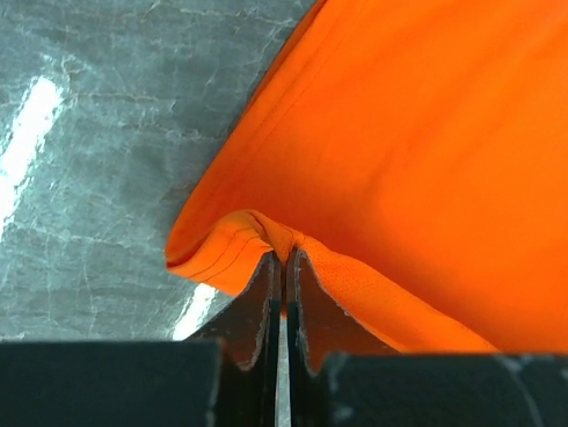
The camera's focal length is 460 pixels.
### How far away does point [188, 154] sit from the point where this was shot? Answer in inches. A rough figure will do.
It's roughly 9 inches from the lens.

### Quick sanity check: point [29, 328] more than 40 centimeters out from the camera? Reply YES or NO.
NO

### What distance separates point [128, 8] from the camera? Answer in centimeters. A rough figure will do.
I'd say 20 centimeters.

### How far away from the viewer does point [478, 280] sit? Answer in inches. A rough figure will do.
12 inches.

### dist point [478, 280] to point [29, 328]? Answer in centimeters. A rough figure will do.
That's roughly 27 centimeters.

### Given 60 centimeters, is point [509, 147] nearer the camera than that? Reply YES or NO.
YES

